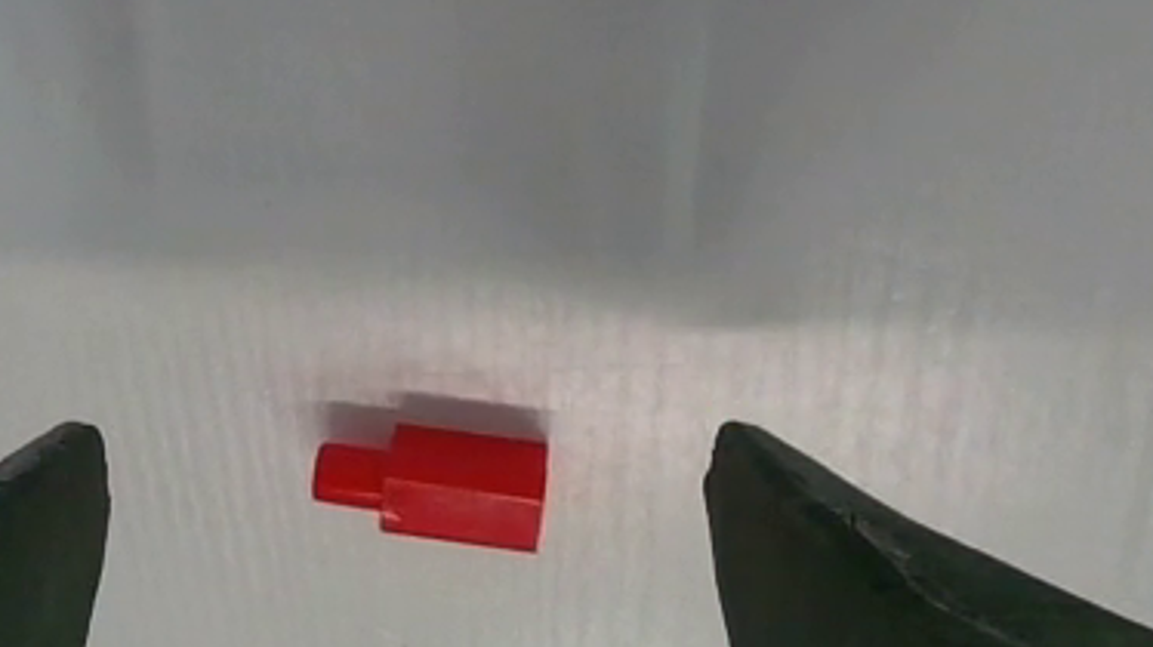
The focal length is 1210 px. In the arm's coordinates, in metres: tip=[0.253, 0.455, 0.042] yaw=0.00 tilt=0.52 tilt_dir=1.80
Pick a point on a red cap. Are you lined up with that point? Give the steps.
Red cap: at (442, 485)
Spot straight below the gripper: (430, 343)
Gap right in the image ≈ 0.003 m
Gap up in the image ≈ -0.018 m
Image right, in the arm's axes = (cos(yaw), sin(yaw)) = (cos(0.00), sin(0.00)) = (1.000, 0.000)
Image up, in the arm's axes = (-sin(yaw), cos(yaw)) = (0.000, 1.000)
Move = gap right * image right + gap up * image up = 0.003 * (1.000, 0.000) + (-0.018) * (0.000, 1.000) = (0.003, -0.018) m
Goal = tip + move = (0.253, 0.455) + (0.003, -0.018) = (0.256, 0.437) m
Length of the move = sqrt(0.003^2 + (-0.018)^2) = 0.018 m
Lined up (within 0.02 m)? 0.018 < 0.02, so yes
